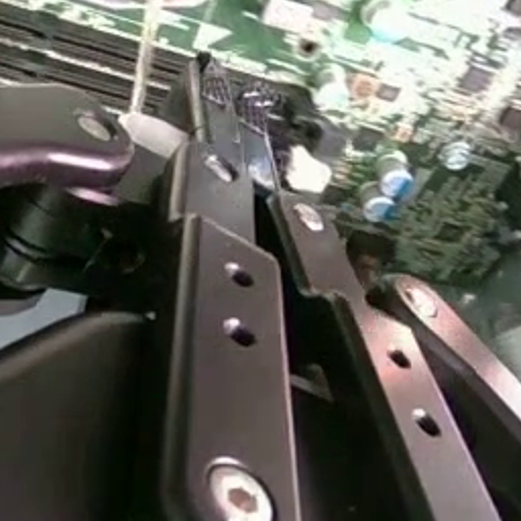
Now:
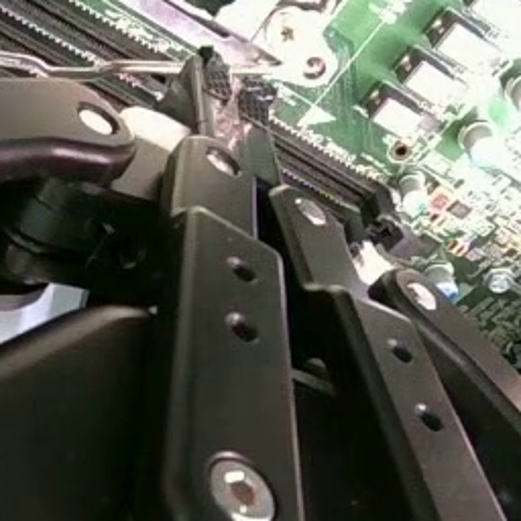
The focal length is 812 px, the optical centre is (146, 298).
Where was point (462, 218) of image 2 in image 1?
[395, 101]
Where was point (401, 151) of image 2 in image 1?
[309, 47]
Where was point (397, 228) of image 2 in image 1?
[318, 126]
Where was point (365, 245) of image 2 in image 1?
[294, 151]
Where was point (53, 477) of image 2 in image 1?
on the gripper
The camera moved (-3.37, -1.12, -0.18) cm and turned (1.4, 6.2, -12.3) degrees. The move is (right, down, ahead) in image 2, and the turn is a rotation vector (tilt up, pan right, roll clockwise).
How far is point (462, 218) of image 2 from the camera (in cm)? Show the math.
Same point in image 1: (395, 101)
Lens distortion: small
Without the rotation = (395, 101) rotated by (-1.4, -6.2, 12.3) degrees = (334, 173)
Disparity in x = 334 - 462 = -128 px
Pixels from centre = 334 - 146 = 188 px
Depth = (focal length * move right - pixels from centre * move ahead) / disparity = (812 * (-3.37) - 188 * (-0.18)) / (-128) = (-2736.44 - (-33.84)) / (-128) = -2702.6 / (-128) = 21.1 cm
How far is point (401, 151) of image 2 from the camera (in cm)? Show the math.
Same point in image 1: (309, 47)
Lens distortion: small
Without the rotation = (309, 47) rotated by (-1.4, -6.2, 12.3) degrees = (265, 103)
Disparity in x = 265 - 401 = -136 px
Pixels from centre = 265 - 146 = 119 px
Depth = (focal length * move right - pixels from centre * move ahead) / disparity = (812 * (-3.37) - 119 * (-0.18)) / (-136) = (-2736.44 - (-21.42)) / (-136) = -2715.02 / (-136) = 20.0 cm
